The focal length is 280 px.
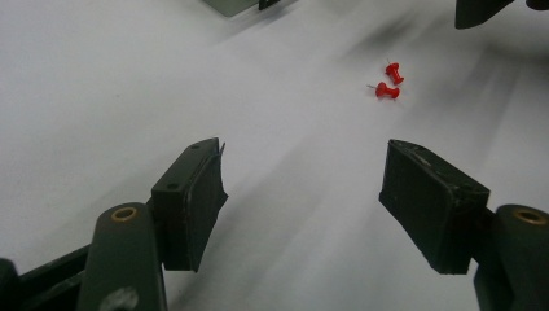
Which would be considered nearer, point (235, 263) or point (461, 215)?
point (461, 215)

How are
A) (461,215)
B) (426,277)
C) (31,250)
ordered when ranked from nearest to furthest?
(461,215)
(31,250)
(426,277)

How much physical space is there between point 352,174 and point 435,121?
0.267ft

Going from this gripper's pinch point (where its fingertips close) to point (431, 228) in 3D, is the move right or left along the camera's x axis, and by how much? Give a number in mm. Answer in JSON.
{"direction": "right", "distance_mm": 32}

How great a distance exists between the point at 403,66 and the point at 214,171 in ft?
0.585

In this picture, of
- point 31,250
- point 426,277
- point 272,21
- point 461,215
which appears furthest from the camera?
point 272,21

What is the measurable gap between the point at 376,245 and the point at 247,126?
8.8cm

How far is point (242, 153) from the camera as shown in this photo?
143 mm

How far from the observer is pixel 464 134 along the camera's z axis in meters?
0.186

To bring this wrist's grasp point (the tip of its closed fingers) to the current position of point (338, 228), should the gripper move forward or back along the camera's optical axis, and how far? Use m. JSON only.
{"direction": "forward", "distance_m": 0.022}

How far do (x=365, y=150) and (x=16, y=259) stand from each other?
16.2 cm

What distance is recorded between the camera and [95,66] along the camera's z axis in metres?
0.149

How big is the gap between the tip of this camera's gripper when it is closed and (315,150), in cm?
4.3

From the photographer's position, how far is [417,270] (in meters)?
0.132

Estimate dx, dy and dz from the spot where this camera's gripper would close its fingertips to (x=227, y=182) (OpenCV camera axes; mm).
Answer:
(-32, 10, 22)

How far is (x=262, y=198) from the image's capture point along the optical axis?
0.133 meters

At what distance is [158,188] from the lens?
0.068 m

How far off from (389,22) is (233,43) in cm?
13.8

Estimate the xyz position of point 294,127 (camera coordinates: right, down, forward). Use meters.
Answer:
(0.011, -0.016, 0.158)

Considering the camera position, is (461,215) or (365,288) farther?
(365,288)

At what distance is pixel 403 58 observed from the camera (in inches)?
8.36

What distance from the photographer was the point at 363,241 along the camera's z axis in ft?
0.437

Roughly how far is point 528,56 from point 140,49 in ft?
1.071

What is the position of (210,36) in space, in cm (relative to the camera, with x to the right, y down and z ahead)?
(-4.1, -7.6, 17.9)

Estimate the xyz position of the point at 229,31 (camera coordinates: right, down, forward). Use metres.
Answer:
(-0.030, -0.082, 0.185)

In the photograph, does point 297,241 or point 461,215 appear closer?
point 461,215

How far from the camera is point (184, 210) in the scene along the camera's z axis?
67 mm
